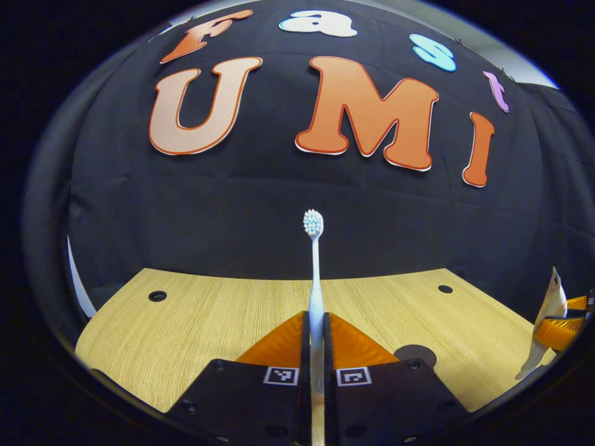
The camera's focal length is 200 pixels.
Tell me the distance from the viewpoint to the dark round coaster located at (414,354). No need to be exact. Write numbers in words.
Answer: Two hundred seventy millimetres
Which one's nearer, the surface at (402,135) or the surface at (429,192)?
Answer: The surface at (402,135)
Let me know the depth of the surface at (235,358). No need to be exact. Write numbers in words.
Answer: Two hundred seventy-three millimetres
Which of the surface at (296,367) and the surface at (240,288) is at the front, depth-wise?
Answer: The surface at (296,367)
What distance is the surface at (249,271) from the camera at? No need to be exact. Write numbers in words.
Answer: Five hundred fifty-two millimetres
